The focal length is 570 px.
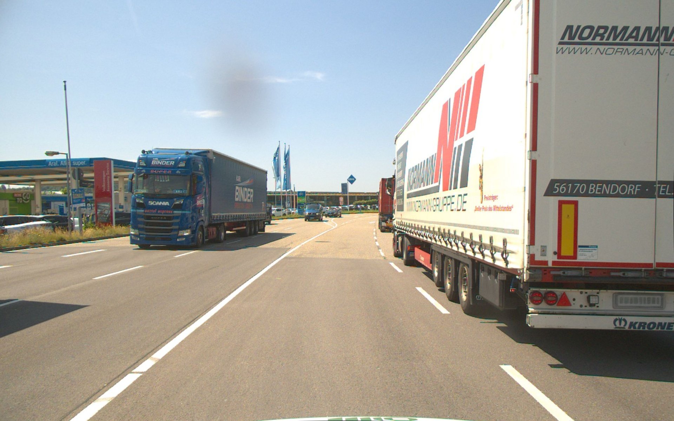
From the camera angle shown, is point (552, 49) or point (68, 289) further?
point (68, 289)

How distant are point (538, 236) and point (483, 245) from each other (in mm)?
1654

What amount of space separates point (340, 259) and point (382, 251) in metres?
4.62

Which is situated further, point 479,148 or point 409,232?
point 409,232

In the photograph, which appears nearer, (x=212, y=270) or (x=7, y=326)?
(x=7, y=326)

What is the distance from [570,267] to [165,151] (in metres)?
22.5

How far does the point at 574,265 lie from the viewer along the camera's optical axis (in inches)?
202

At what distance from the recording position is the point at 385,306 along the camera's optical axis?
9.28 meters

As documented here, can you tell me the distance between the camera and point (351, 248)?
78.7 feet

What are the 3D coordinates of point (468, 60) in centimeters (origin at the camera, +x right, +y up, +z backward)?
(190, 211, -859)

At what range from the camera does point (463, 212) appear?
847 centimetres

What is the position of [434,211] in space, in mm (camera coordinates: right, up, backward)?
(1798, -72, -11054)

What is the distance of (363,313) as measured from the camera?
884 cm

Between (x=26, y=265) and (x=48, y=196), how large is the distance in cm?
6789

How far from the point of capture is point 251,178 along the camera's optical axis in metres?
32.9

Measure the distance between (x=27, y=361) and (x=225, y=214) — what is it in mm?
21346

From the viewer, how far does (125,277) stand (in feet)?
43.2

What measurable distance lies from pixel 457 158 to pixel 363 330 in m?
3.22

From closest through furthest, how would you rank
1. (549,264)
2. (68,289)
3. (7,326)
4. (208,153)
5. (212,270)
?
(549,264) → (7,326) → (68,289) → (212,270) → (208,153)

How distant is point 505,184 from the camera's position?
21.2 ft

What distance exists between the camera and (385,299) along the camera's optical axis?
32.7 feet

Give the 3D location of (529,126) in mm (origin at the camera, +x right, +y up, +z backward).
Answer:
(1847, 758, -5591)

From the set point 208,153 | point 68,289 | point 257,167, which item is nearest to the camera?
point 68,289
